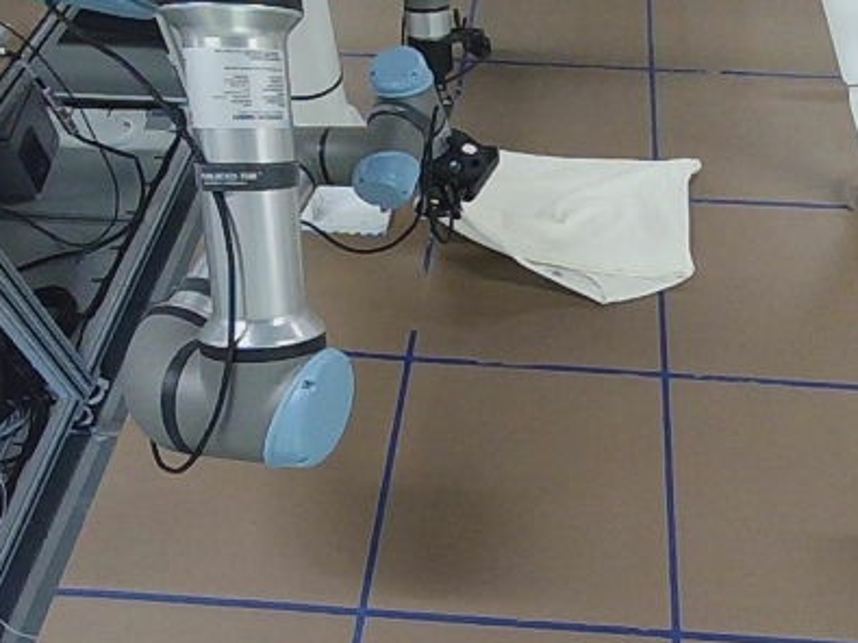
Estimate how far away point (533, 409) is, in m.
1.198
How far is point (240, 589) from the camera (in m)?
1.039
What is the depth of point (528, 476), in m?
1.132
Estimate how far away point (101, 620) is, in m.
1.016
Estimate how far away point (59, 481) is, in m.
2.069
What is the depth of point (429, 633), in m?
1.006
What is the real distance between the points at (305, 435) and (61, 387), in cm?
163.8
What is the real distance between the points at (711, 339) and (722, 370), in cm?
5.8
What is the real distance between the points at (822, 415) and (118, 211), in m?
2.119
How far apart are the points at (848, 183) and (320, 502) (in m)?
1.101
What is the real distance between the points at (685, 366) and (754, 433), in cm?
15.1
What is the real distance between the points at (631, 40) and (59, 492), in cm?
178.2
